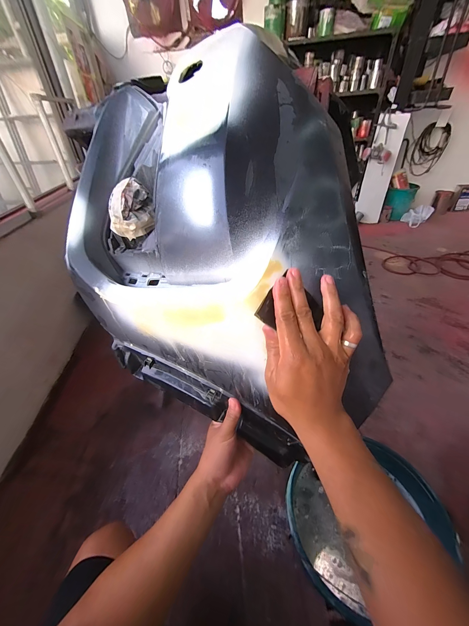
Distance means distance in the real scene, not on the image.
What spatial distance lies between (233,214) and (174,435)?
97.5cm

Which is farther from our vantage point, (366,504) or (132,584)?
(132,584)

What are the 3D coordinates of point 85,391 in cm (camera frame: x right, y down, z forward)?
(-75.5, 39.6, 126.2)

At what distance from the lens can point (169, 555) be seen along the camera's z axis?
332mm

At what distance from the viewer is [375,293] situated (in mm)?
1617

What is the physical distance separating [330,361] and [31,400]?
4.609 feet

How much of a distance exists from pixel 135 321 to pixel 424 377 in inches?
49.09

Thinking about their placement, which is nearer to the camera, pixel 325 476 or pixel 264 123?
pixel 325 476

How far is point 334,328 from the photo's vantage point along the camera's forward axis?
276mm

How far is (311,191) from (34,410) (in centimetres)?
146.4

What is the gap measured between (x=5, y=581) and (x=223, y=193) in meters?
1.31

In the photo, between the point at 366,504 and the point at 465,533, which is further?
the point at 465,533

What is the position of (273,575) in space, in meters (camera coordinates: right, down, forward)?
(0.105, 0.716, 0.677)

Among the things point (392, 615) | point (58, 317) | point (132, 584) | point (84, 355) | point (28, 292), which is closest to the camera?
point (392, 615)

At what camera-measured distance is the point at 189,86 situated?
0.39 metres

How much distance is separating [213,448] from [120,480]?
0.78m

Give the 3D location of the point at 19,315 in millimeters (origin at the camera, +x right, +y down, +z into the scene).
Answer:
(-957, 10, 1108)

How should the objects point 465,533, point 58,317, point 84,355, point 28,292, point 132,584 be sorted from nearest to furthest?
1. point 132,584
2. point 465,533
3. point 28,292
4. point 58,317
5. point 84,355

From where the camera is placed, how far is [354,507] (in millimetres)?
243

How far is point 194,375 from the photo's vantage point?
0.41 metres

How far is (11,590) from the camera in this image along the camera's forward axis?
744 mm

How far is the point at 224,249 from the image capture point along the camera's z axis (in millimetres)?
299

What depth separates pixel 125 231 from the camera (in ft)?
1.31
